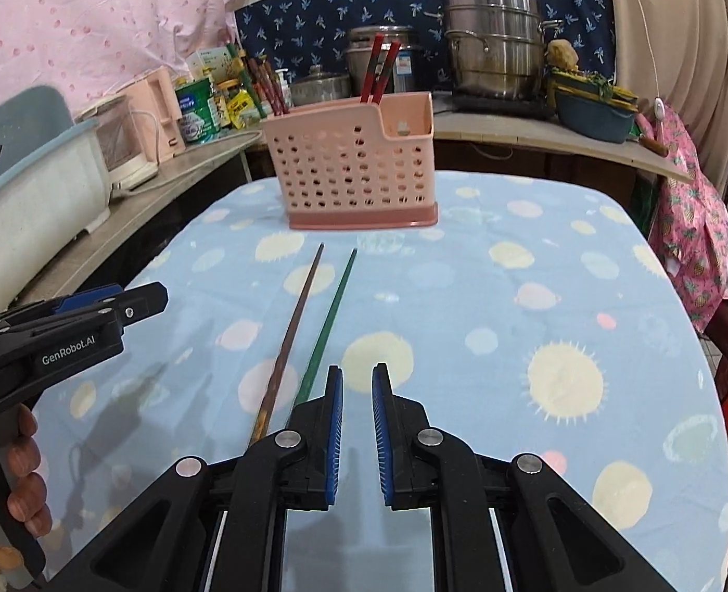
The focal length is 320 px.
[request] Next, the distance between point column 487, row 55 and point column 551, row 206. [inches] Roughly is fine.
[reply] 20 in
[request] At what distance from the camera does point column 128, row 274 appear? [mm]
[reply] 581 mm
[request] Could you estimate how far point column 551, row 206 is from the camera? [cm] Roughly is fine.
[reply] 37 cm
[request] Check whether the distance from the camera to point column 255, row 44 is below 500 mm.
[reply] nope
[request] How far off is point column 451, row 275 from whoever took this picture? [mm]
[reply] 288 mm
